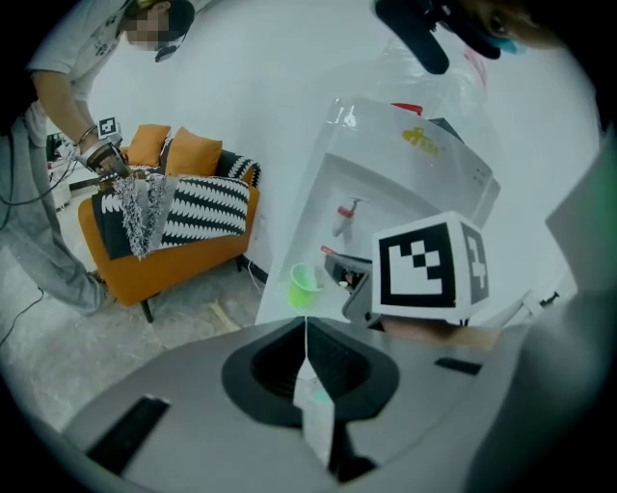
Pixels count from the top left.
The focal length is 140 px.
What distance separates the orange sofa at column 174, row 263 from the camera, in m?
0.442
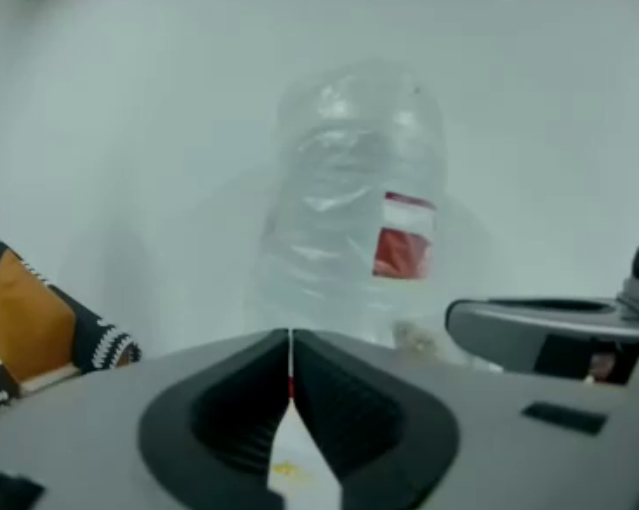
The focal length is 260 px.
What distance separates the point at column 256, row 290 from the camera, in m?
0.349
